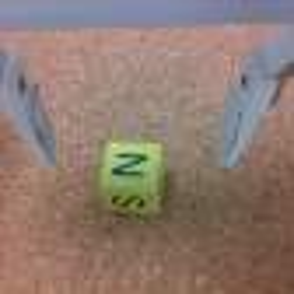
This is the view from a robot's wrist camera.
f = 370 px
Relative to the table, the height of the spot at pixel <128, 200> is 1.9 centimeters.
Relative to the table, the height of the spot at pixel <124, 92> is 0.0 centimeters.
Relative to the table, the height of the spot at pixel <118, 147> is 3.4 centimeters.
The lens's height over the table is 22.2 centimeters.
